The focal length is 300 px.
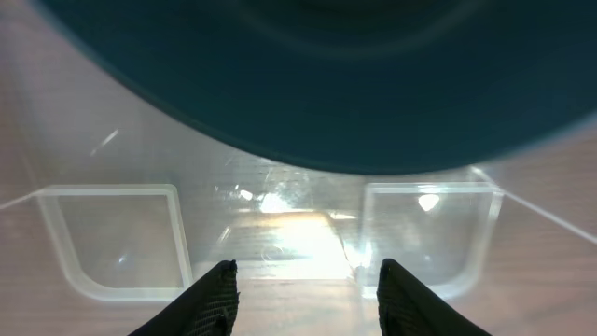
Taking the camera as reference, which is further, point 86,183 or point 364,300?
point 364,300

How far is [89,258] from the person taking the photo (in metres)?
0.179

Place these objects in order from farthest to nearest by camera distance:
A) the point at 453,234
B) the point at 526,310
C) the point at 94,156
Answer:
the point at 526,310 > the point at 453,234 > the point at 94,156

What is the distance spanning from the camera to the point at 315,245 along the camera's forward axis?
177 mm

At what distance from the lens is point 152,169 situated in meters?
0.157

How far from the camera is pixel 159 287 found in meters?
0.187

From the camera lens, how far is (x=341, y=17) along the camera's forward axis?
0.426 ft

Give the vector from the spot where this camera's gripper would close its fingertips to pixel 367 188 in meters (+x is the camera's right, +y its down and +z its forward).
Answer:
(0.037, -0.023, 0.068)

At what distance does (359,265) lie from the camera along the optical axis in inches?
7.20

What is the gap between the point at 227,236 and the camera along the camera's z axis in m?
0.173

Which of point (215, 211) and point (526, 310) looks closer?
point (215, 211)

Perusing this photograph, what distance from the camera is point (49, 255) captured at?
0.583 feet

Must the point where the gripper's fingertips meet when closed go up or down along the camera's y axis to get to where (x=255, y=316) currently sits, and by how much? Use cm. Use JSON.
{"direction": "down", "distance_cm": 6.3}

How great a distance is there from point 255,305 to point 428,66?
0.555 ft

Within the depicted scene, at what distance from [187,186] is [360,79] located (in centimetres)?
10.3

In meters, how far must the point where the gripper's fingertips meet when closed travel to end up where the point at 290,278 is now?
0.097

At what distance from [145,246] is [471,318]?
0.217m

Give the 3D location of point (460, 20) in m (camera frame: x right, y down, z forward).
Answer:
(0.070, -0.065, 0.131)

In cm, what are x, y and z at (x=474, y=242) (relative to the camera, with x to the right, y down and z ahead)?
(10.4, 4.4, 18.1)

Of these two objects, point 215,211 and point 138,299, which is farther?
point 138,299

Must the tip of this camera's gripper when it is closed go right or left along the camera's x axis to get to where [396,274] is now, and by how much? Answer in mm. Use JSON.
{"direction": "right", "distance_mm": 27}

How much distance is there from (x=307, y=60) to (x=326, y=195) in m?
0.070

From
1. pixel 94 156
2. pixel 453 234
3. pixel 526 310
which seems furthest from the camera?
pixel 526 310

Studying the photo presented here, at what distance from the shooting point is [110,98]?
0.143 m

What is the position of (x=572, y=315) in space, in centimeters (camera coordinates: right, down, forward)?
(18.6, 10.1, 20.6)

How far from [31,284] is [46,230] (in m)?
0.045

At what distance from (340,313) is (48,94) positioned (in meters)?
0.203
